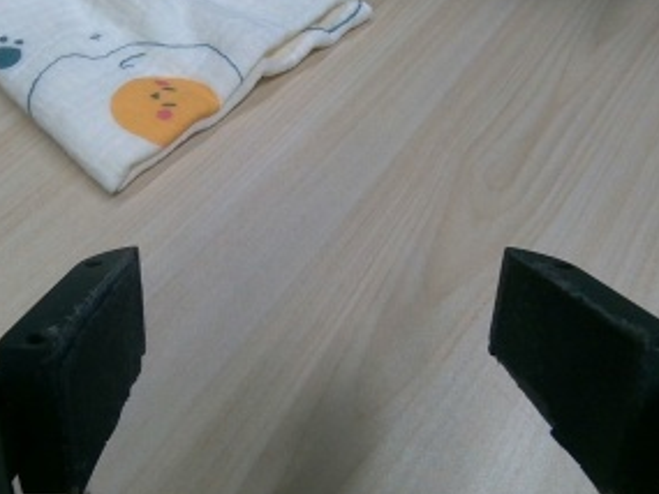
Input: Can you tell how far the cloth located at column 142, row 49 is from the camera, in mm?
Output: I'd estimate 181 mm.
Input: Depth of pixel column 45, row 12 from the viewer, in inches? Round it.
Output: Roughly 7 in from the viewpoint.
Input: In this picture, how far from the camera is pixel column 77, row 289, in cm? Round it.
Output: It's about 8 cm away.
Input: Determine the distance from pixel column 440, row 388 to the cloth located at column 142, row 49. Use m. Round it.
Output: They're about 0.16 m apart.
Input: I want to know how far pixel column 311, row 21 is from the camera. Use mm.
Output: The depth is 203 mm.
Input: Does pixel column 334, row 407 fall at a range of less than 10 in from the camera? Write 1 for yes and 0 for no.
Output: 1
